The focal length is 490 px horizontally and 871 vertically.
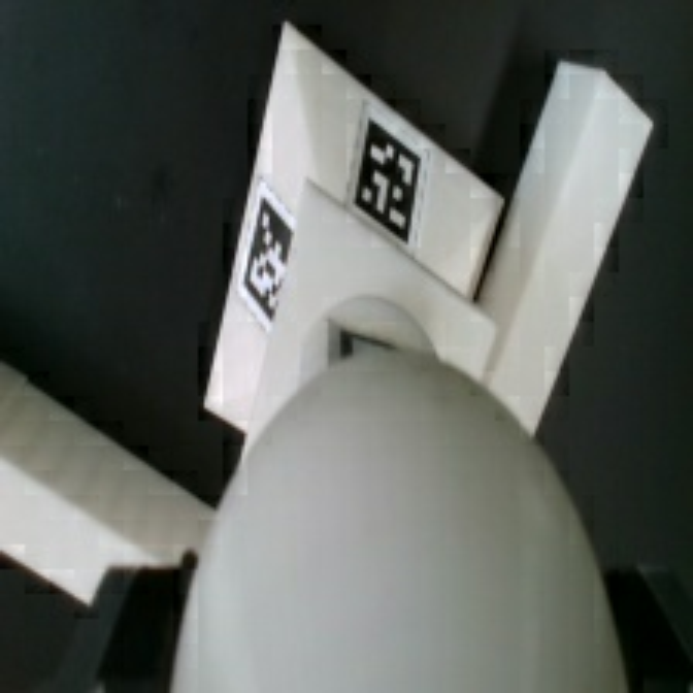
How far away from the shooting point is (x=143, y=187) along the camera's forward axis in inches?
7.03

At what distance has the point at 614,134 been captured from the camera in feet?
0.503

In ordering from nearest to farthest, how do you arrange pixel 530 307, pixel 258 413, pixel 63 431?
pixel 258 413 → pixel 530 307 → pixel 63 431

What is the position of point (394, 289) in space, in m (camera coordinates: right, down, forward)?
(0.011, -0.008, 0.128)

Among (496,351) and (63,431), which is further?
(63,431)

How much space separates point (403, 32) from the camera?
0.568ft

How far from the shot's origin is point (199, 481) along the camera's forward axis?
8.01 inches

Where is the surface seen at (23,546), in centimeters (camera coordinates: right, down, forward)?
(-11.5, 4.0, 17.1)

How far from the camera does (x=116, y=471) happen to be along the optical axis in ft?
0.625

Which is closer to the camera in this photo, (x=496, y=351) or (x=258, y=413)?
(x=258, y=413)

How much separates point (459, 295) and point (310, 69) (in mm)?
71

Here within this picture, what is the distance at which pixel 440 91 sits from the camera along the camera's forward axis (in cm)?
17.8

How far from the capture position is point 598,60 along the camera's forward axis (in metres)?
0.179

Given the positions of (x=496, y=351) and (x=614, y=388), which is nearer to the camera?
(x=496, y=351)

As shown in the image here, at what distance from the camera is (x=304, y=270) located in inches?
4.95

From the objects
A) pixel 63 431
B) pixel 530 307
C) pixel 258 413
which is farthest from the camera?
pixel 63 431

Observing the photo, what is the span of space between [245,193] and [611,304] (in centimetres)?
14.7

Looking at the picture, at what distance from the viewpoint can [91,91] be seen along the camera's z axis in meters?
0.171

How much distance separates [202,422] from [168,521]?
0.025 meters

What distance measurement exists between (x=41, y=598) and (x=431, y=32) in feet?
0.675

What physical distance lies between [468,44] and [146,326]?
134 millimetres

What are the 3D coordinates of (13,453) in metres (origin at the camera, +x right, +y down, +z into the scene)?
(-0.118, 0.022, 0.171)

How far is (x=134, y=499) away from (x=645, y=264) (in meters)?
0.207
